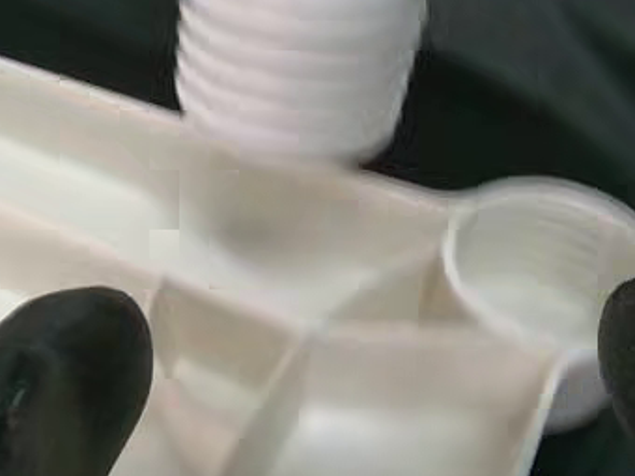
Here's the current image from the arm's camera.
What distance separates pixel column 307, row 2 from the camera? 138 mm
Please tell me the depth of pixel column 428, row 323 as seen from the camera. 180 mm
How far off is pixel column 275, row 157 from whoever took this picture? 156 mm
